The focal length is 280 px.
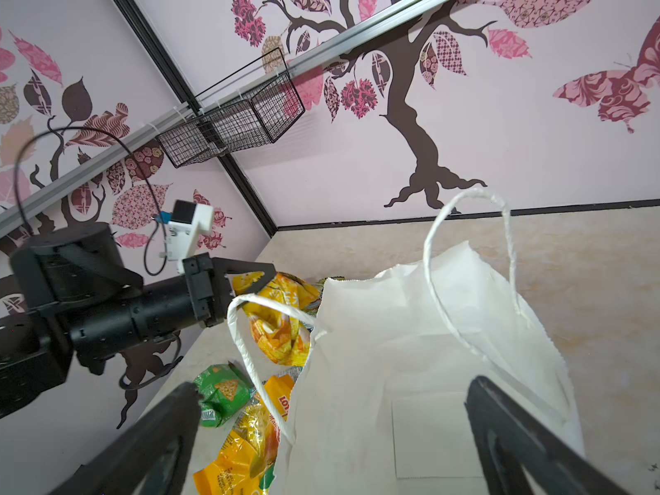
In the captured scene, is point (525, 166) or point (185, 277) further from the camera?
point (525, 166)

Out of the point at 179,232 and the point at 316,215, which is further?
the point at 316,215

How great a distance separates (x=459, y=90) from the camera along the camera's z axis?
0.530 meters

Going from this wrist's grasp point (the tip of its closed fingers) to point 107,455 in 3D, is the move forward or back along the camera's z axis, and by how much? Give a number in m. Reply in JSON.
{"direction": "back", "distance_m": 0.030}

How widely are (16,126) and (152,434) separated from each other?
0.778m

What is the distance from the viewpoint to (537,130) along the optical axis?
0.520m

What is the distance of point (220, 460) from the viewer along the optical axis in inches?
15.97

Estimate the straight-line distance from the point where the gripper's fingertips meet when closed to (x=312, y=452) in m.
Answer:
0.142

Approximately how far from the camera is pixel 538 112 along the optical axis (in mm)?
503

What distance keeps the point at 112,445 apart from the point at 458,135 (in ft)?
2.198

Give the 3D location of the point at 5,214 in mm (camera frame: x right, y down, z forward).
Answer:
(-597, -58, 514)

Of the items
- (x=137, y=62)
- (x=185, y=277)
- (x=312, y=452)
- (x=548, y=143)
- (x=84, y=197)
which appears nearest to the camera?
(x=312, y=452)

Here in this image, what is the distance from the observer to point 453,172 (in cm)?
64.2

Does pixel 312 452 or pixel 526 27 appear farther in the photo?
pixel 526 27

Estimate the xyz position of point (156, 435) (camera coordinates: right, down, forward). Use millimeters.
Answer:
(-45, 46, 75)

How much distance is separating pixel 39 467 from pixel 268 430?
0.542 meters

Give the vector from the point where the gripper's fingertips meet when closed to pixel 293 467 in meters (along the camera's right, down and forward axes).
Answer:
(-0.024, 0.090, 0.095)

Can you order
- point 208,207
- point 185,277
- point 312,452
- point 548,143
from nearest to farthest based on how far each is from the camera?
point 312,452
point 185,277
point 208,207
point 548,143

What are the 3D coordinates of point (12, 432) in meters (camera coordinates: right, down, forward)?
(-0.600, 0.328, 0.546)

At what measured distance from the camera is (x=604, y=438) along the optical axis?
316 millimetres

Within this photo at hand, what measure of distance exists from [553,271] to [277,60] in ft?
2.253

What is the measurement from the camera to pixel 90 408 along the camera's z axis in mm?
639

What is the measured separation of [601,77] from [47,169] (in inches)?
41.16

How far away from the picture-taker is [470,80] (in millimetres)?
512

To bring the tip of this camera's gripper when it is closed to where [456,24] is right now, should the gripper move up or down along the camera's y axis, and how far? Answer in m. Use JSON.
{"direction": "up", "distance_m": 0.410}

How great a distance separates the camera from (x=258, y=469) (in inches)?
15.32

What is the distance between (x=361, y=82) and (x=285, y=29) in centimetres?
19.2
